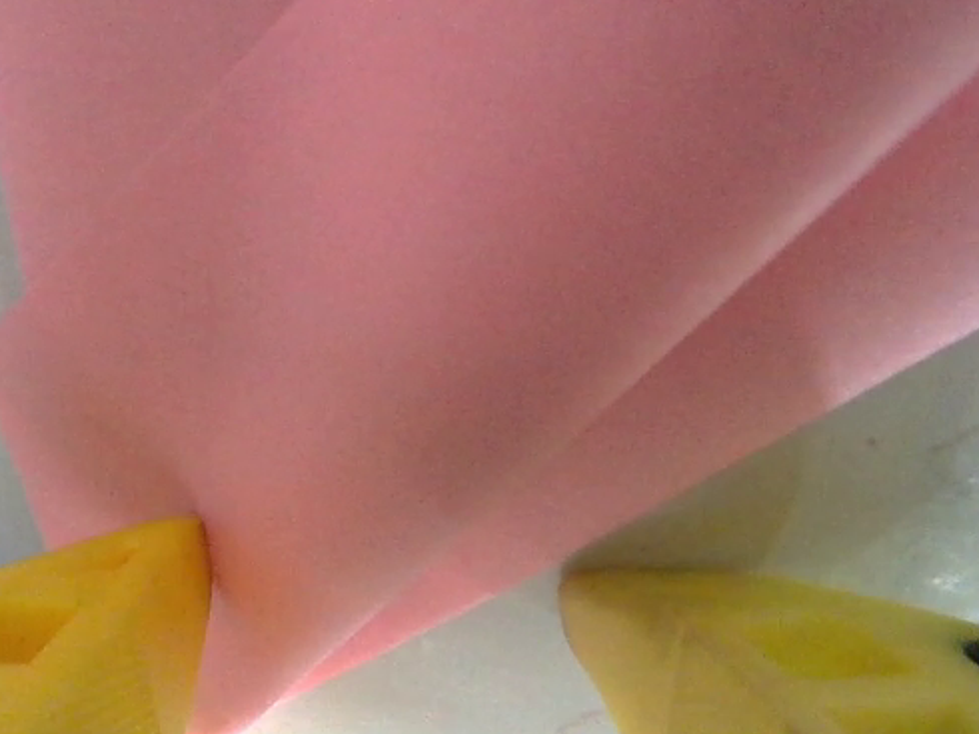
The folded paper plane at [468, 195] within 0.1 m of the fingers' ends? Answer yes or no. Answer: yes
